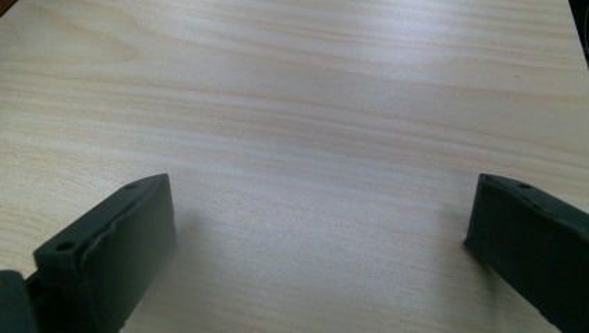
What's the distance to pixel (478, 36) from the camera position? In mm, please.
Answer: I'd say 136 millimeters.
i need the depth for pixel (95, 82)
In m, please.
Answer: 0.123 meters from the camera.
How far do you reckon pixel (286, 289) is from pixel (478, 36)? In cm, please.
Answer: My estimate is 13.7 centimeters.
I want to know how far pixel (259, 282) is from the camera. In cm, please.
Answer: Around 9.0 centimeters.
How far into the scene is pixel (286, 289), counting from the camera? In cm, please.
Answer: Roughly 8.9 centimeters from the viewpoint.
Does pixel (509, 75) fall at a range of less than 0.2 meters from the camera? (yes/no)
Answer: yes
